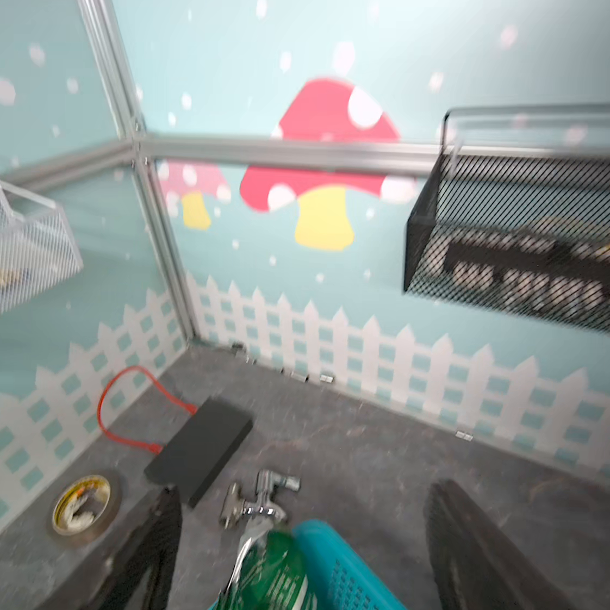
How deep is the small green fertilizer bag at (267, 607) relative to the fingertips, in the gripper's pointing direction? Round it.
~0.12 metres

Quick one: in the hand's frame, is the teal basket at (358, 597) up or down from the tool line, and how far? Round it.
0.35 metres down

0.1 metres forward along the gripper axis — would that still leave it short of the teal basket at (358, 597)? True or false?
true

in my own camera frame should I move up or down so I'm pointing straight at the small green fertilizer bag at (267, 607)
down

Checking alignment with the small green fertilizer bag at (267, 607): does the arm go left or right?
left

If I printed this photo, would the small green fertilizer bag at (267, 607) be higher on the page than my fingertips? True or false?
false

